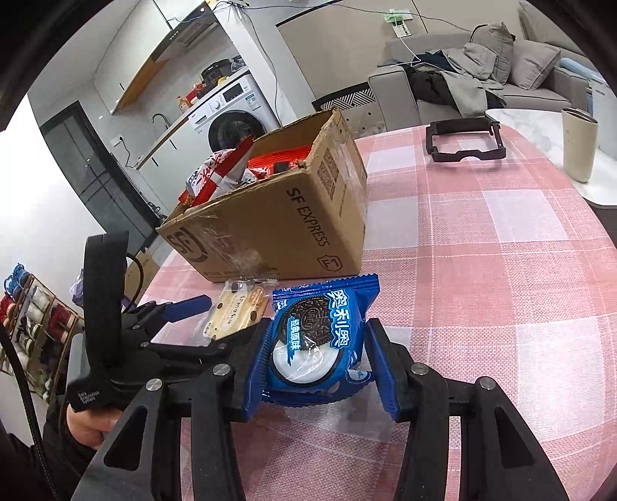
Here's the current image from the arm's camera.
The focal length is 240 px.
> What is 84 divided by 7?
84 divided by 7 is 12.
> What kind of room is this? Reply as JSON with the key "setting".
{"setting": "home living area with an open kitchen"}
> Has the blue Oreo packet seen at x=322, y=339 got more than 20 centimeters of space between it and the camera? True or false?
false
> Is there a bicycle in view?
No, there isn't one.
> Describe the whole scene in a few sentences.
A black gripper with blue pads is holding a snack packet over a table covered with a cloth. An open cardboard box with packaged items in it stands behind the packet, and a black frame-shaped object lies farther back. In the background there is a washing machine, a grey sofa with cushions and a rack of shoes.
